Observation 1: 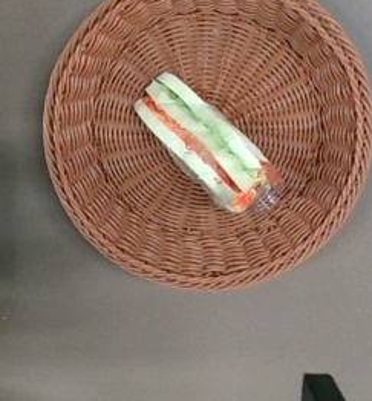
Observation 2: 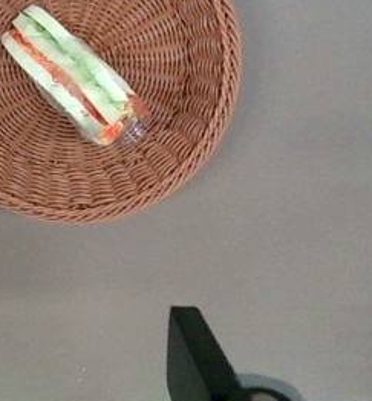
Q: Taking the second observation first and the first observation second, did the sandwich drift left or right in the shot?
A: right
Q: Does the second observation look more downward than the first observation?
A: yes
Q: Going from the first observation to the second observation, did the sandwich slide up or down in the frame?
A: up
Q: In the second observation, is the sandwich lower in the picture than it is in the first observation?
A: no
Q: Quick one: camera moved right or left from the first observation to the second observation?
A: right
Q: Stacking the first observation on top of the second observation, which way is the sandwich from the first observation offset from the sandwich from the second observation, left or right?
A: right
